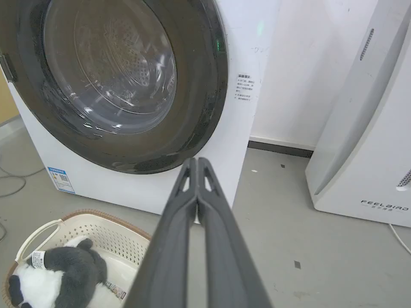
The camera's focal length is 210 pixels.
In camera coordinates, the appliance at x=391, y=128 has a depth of 0.52 m.
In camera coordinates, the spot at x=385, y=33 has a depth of 0.48 m.
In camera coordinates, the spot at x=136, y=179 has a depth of 0.59 m.
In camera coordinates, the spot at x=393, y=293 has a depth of 0.57 m.
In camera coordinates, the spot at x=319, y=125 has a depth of 0.92 m.
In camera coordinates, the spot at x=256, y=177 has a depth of 0.90 m.
